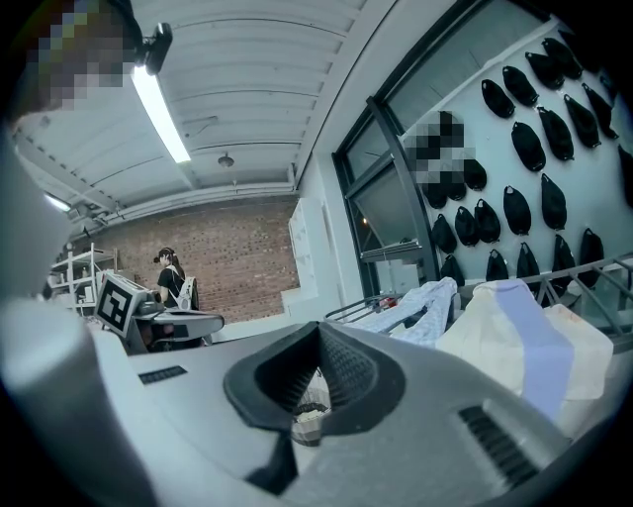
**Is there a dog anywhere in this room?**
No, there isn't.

**Give an estimate of the distance between the shirt seen at (435, 306) and the spot at pixel (196, 321).**
Around 0.61 meters.

**How much deeper does the spot at pixel (347, 180) sit in the image than the spot at pixel (196, 321)?**
Around 1.77 meters, I think.

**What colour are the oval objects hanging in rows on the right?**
Black.

**For this photo, is the shirt seen at (435, 306) or the spot at pixel (366, 272) closer to the camera?**
The shirt seen at (435, 306) sits closer.

**Say the depth of the spot at pixel (258, 184).**
I'd say 2.24 meters.

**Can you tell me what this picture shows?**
A fisheye view of a workshop-like room with a grey robotic device up close, folded or draped fabrics beside it, rows of dark oval objects on a wall, and a person in the background.

